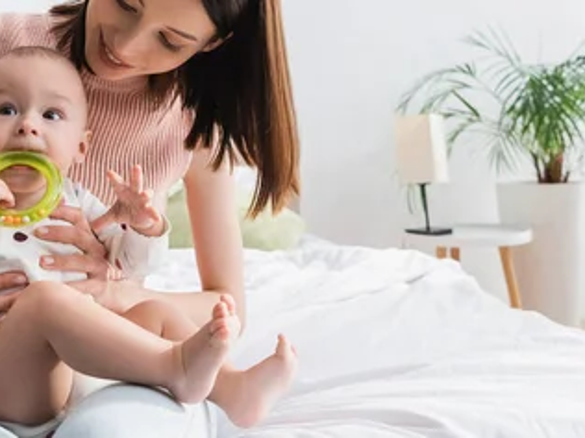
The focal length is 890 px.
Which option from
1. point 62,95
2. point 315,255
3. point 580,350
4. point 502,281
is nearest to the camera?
point 62,95

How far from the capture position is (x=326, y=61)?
3.20 meters

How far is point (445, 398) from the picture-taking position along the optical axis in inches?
39.2

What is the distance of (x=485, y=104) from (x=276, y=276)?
5.48 feet

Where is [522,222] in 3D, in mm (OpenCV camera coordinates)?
(757, 12, 3015)

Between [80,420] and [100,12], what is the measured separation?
1.37ft

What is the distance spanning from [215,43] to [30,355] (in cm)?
39

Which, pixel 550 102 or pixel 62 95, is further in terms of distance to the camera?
pixel 550 102

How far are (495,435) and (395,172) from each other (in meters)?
2.44

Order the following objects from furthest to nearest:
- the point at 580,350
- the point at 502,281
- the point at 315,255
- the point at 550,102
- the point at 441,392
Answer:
the point at 502,281 → the point at 550,102 → the point at 315,255 → the point at 580,350 → the point at 441,392

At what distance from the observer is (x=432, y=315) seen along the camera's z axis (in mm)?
1521

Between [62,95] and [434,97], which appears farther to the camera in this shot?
[434,97]

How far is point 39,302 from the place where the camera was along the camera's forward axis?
0.78m

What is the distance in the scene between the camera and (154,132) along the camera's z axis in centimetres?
103

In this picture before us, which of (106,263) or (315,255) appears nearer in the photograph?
(106,263)

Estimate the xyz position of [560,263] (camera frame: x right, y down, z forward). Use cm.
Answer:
(87, 14, 299)

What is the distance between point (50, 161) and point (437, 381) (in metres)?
0.54

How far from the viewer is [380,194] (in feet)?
10.8

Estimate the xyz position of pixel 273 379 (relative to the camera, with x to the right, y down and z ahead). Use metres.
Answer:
(-0.02, 0.15, 0.84)

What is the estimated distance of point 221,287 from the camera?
3.79 feet

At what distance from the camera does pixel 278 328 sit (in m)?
1.43

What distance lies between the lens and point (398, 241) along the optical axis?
331 centimetres

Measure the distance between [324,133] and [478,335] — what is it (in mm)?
1936
